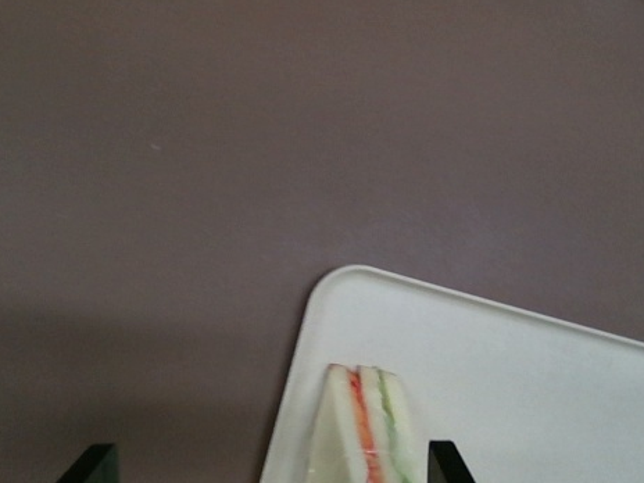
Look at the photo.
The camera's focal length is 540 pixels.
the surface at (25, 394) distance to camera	13.3 in.
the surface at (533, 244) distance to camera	15.5 in.
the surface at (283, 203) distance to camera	14.6 in.
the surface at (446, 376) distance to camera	14.7 in.
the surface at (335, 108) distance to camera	15.0 in.
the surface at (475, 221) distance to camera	15.3 in.
